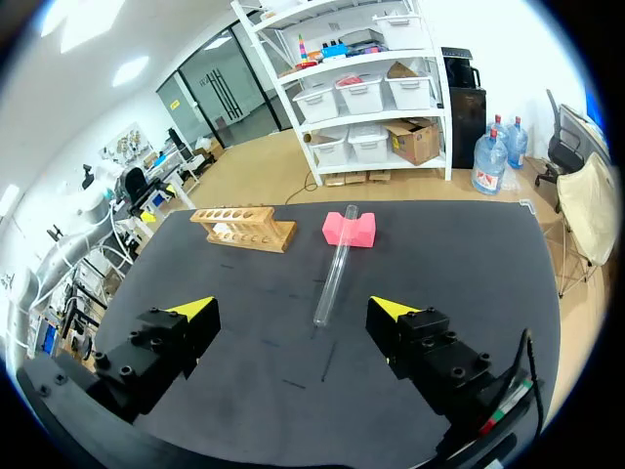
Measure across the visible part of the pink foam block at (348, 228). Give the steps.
Actual size ≈ 8.5 cm
Endpoints: (322, 228), (375, 230)
Apparent size = sqrt((375 - 322)^2 + (230 - 228)^2) = 53 px
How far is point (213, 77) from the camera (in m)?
2.894
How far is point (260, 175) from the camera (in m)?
2.496
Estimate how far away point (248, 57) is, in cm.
246.2
